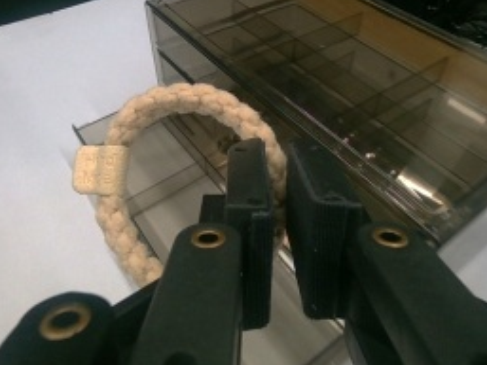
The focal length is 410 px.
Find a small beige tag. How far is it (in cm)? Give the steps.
Pixel: (99, 169)
Endpoints: (72, 171), (126, 171)
Span in the image = 126 − 72 = 54 px
Physical span ≈ 1.3 cm
Distance = focal length × physical span ÷ span in the image = 410 × 1.3 ÷ 54 = 9.9 cm
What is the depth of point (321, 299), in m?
0.08
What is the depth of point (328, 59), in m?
0.31
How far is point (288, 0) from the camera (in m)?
0.34
